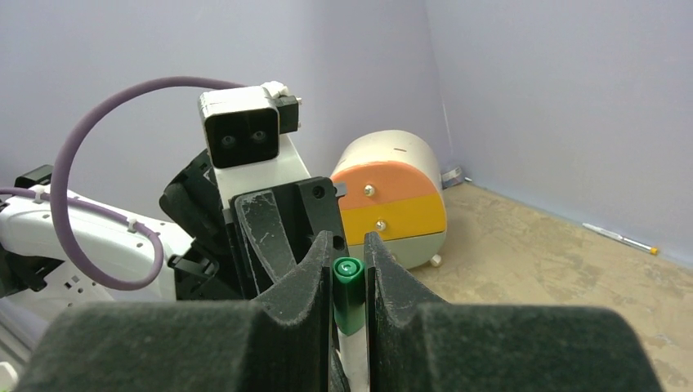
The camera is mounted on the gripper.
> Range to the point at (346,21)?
29.5 inches
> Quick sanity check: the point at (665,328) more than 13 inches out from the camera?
Yes
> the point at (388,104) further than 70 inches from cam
No
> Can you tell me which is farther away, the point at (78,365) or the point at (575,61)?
The point at (575,61)
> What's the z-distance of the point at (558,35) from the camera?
22.8 inches
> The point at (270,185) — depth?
8.8 inches
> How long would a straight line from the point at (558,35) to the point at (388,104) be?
14.9 inches
